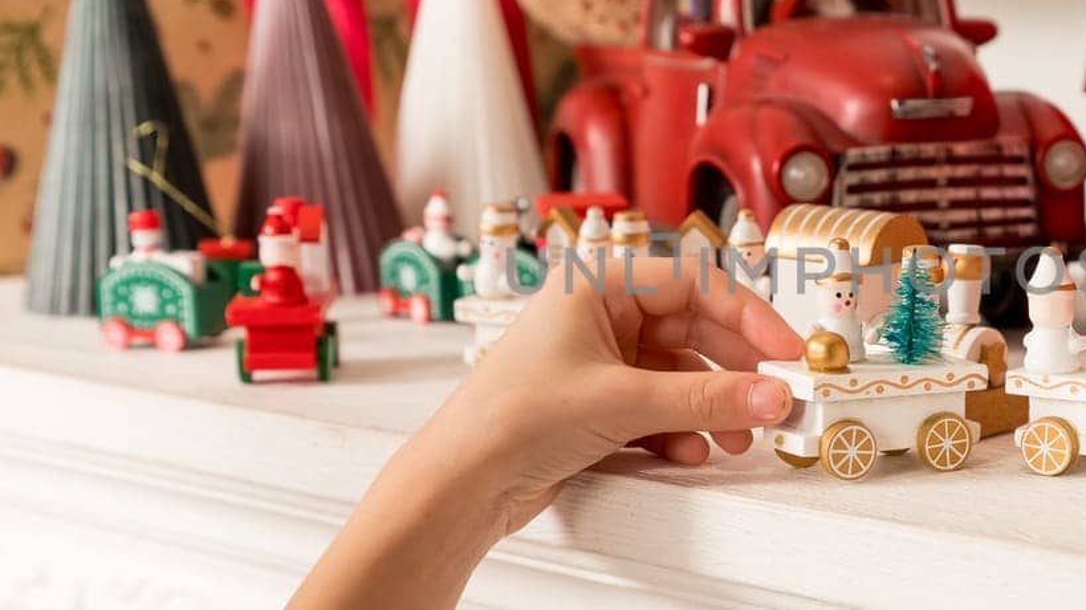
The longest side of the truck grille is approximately 0.065 meters.
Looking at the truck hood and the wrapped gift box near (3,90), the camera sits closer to the truck hood.
